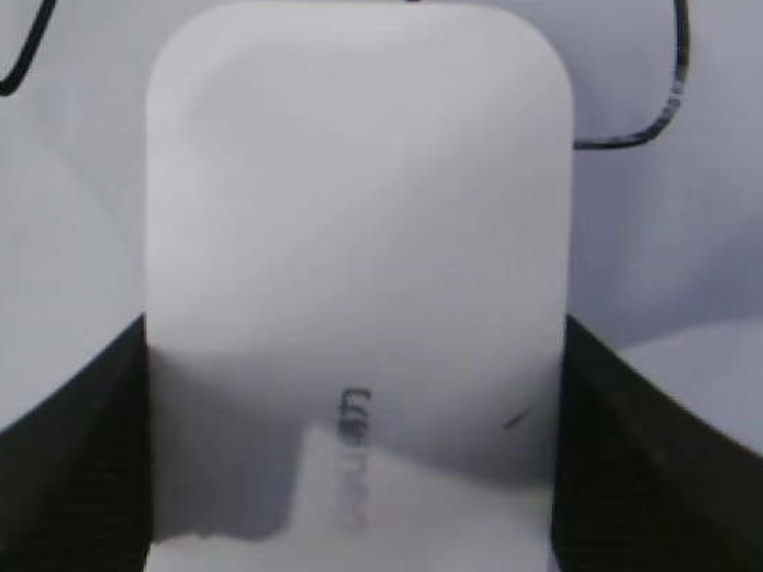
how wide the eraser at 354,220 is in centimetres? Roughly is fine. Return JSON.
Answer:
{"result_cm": 6}
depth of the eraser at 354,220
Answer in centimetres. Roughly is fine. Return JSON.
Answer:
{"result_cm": 10}
